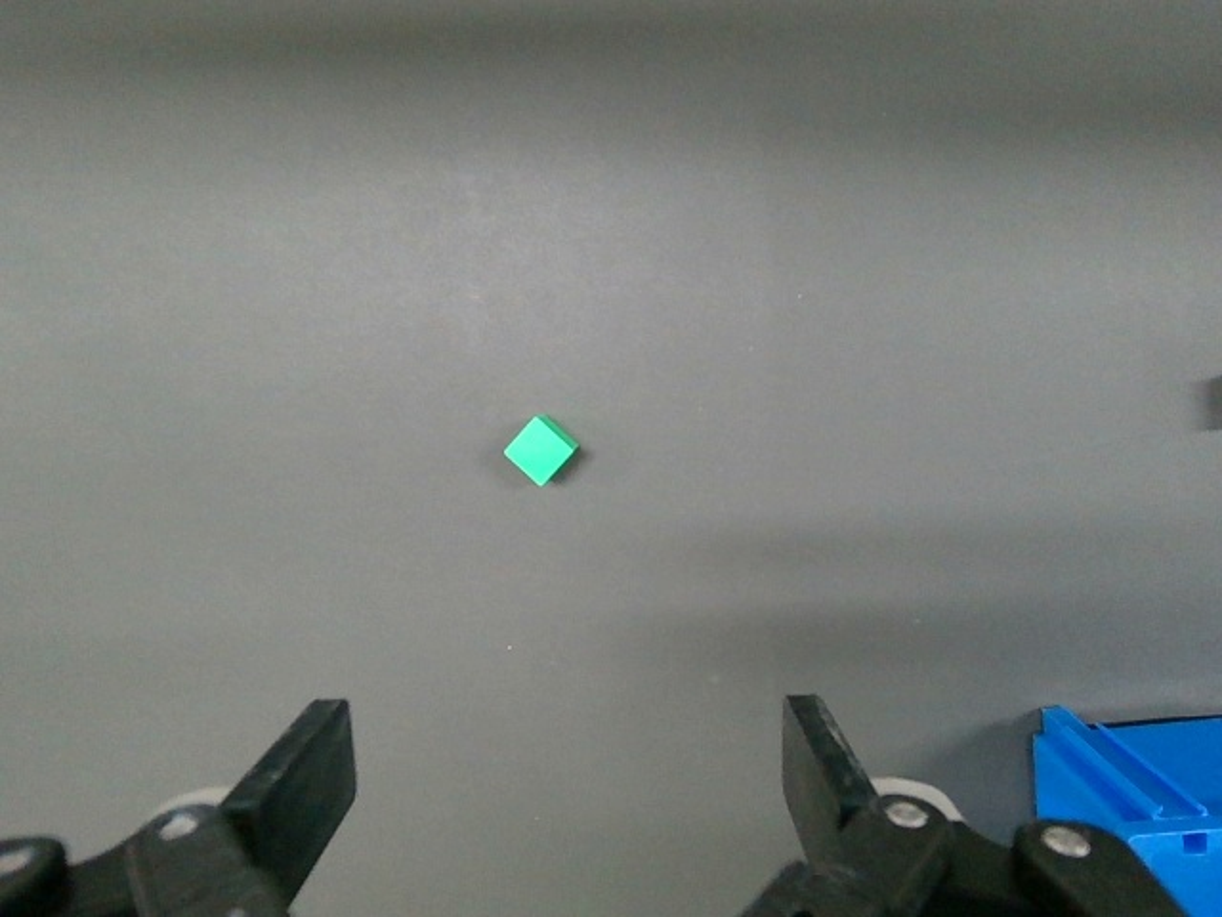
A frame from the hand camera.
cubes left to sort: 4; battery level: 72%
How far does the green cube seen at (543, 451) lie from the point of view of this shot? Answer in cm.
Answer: 52.3
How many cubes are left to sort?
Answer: 4 cubes
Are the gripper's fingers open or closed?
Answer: Open
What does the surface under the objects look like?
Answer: Plain, smooth and grey
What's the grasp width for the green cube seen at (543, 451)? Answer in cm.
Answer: 4.2
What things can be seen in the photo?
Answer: A green cube, part of a blue plastic container, black gripper fingers, and a dark object at the right edge
